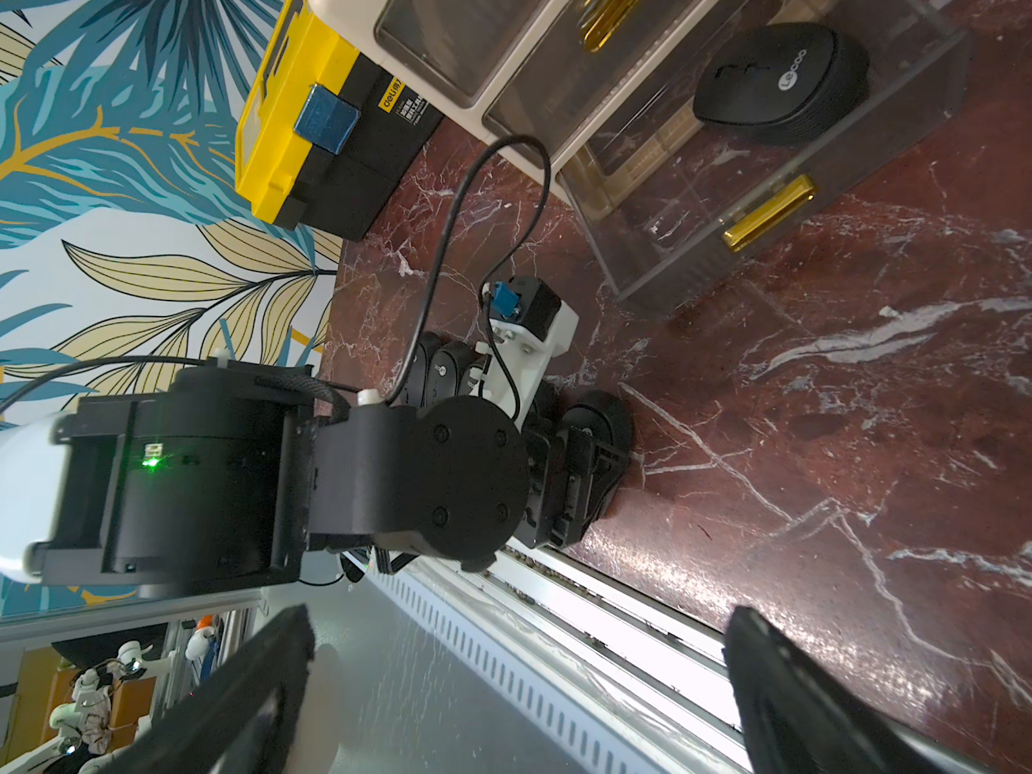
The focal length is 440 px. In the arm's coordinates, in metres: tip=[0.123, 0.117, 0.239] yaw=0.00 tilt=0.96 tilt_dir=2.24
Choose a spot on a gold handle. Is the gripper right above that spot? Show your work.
Gold handle: pixel (798, 191)
Where the gripper would land: (771, 544)
Offset right in the picture ≈ 0.046 m
Offset up in the picture ≈ 0.174 m
Picture right, in the arm's axes = (cos(yaw), sin(yaw)) = (cos(0.00), sin(0.00)) = (1.000, 0.000)
Picture up, in the arm's axes = (-sin(yaw), cos(yaw)) = (0.000, 1.000)
Move = offset right * picture right + offset up * picture up = 0.046 * (1.000, 0.000) + 0.174 * (0.000, 1.000) = (0.046, 0.174) m
Target = tip + move = (0.123, 0.117) + (0.046, 0.174) = (0.169, 0.291) m
Length of the move = sqrt(0.046^2 + 0.174^2) = 0.180 m
Lined up (within 0.02 m)? 0.180 >= 0.02, so no
